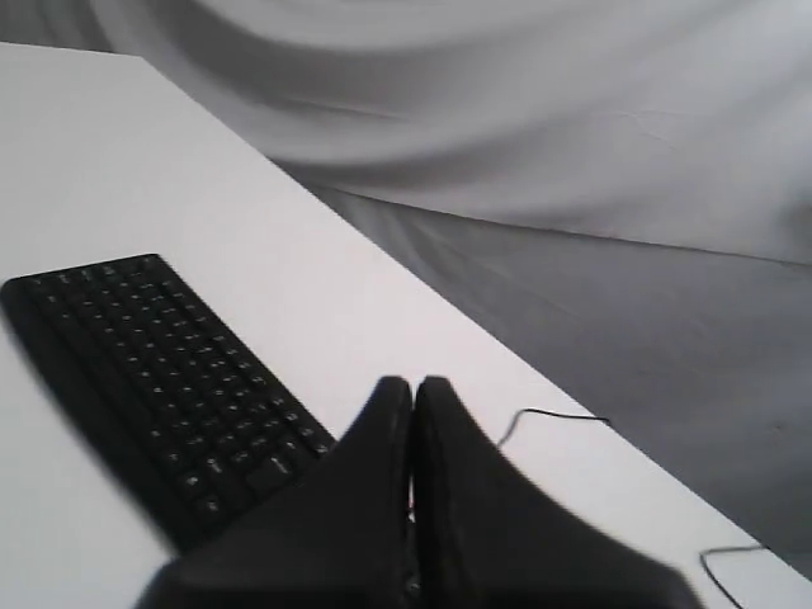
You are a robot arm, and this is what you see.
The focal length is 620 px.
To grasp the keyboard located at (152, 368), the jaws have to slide left.
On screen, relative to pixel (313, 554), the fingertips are higher.
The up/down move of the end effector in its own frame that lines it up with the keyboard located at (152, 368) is 16.3 cm down.
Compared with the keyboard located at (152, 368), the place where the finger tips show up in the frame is lower.
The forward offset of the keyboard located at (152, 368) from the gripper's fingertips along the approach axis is 33.6 cm.
